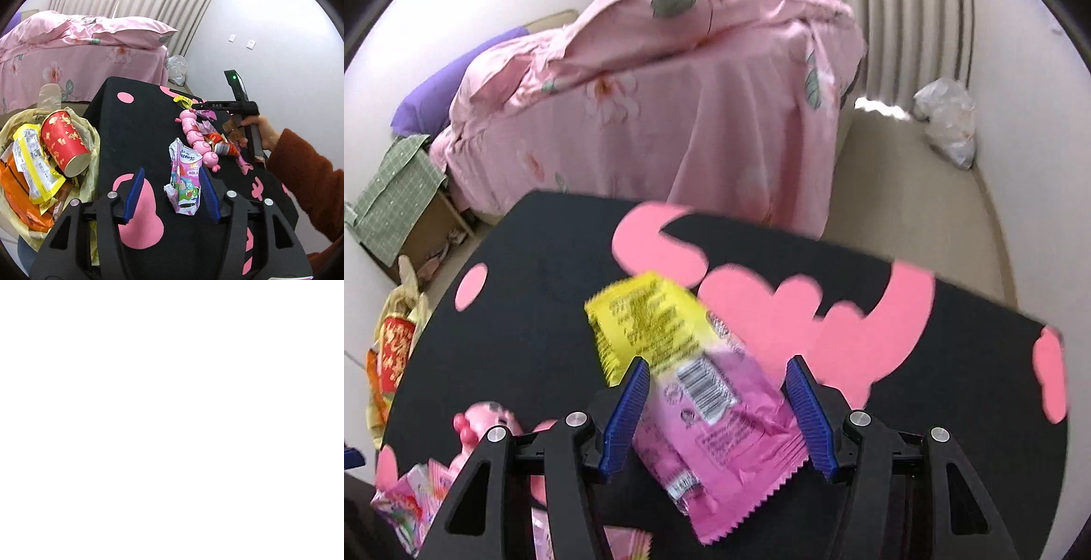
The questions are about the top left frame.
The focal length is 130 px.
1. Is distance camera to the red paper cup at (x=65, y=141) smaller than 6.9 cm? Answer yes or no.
No.
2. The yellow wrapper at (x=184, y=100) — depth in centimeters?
37.4
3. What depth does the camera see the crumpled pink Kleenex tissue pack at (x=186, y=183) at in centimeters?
17.3
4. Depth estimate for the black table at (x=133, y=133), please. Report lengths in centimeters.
20.8
